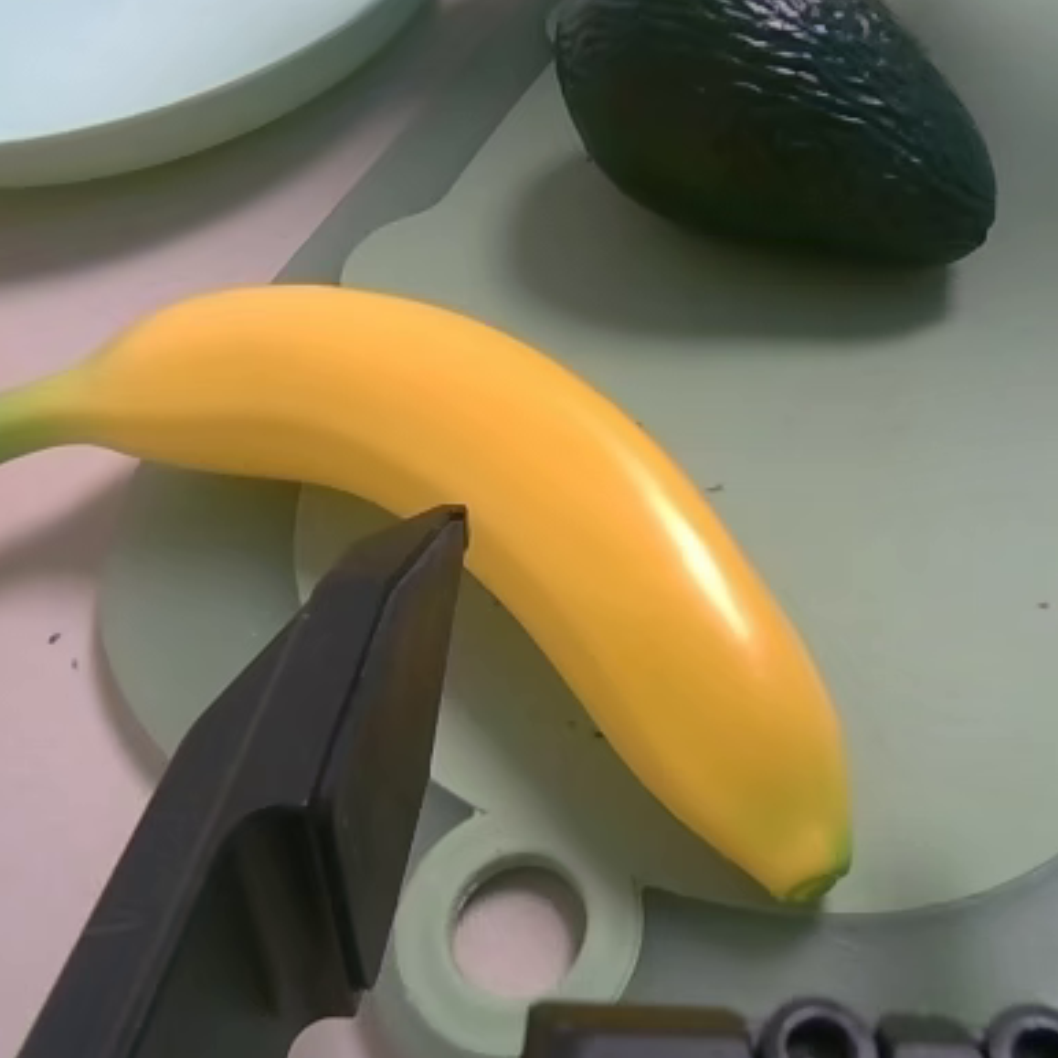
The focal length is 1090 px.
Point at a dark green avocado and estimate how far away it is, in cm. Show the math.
Position in the image: (746, 89)
Edges: (558, 45), (971, 121)
Span in the image = √((971 - 558)² + (121 - 45)²) = 420 px
True span ≈ 8.4 cm
Depth = focal length · true span / span in the image = 1090 · 8.4 / 420 = 21.8 cm
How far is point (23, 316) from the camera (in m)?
0.240
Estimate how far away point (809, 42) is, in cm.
20.6
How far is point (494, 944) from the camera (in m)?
0.156
